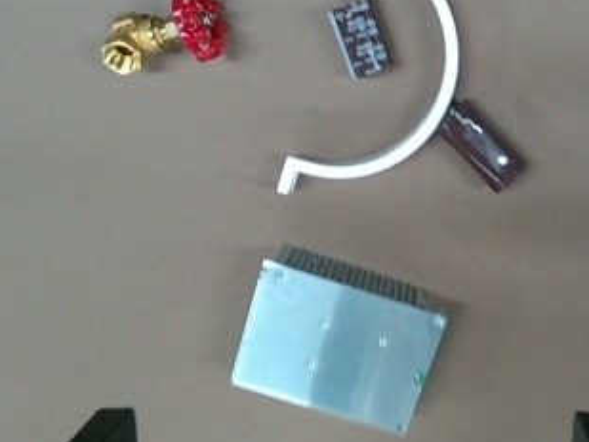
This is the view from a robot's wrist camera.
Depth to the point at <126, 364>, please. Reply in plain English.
I'd estimate 59.6 cm.
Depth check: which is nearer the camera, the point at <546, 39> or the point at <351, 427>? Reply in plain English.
Pretty sure it's the point at <546, 39>.
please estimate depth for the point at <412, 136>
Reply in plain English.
About 47.6 cm from the camera.
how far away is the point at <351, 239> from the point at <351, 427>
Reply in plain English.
roughly 15.4 cm
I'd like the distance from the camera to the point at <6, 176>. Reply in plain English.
The point at <6, 176> sits about 56.2 cm away.
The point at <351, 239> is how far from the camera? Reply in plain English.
Close to 53.2 cm.
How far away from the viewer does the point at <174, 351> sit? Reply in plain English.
It's 58.5 cm away.
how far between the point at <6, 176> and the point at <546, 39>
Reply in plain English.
I get 39.2 cm.
